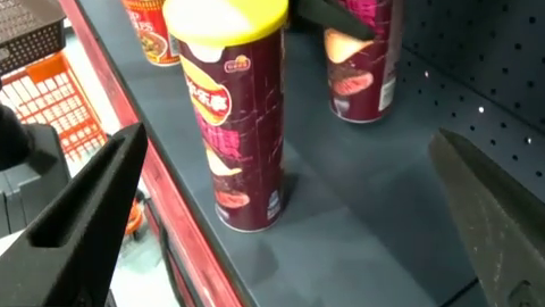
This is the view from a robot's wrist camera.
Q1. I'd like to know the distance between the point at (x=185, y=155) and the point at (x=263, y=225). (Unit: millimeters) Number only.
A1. 127

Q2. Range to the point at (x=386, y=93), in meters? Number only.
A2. 0.367

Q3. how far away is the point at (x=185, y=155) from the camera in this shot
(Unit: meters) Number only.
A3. 0.409

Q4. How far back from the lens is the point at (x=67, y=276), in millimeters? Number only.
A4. 71

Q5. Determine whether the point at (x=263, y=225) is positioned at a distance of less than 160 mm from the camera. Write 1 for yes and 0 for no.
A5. 0

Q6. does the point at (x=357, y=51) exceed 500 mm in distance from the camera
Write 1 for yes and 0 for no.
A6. 0

